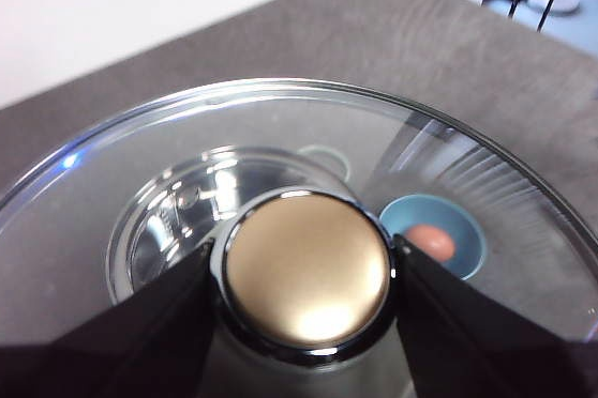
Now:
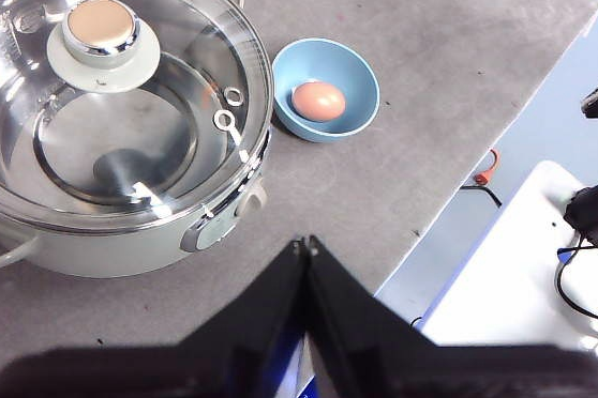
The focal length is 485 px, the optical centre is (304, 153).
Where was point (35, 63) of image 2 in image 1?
[189, 231]
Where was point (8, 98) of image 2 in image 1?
[167, 259]
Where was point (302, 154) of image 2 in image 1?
hidden
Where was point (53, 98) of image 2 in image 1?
hidden
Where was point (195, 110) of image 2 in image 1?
hidden
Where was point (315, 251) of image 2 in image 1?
on the gripper
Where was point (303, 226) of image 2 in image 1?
hidden
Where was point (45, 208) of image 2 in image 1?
hidden
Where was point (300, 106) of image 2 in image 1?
hidden
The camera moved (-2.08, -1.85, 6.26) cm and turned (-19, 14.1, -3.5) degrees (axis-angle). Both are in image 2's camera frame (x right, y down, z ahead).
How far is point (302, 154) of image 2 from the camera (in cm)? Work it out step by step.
Same point in image 1: hidden, so can't triangulate
Depth ≈ 52.8 cm
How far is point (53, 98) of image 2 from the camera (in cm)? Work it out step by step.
Same point in image 1: hidden, so can't triangulate
Depth ≈ 42.6 cm
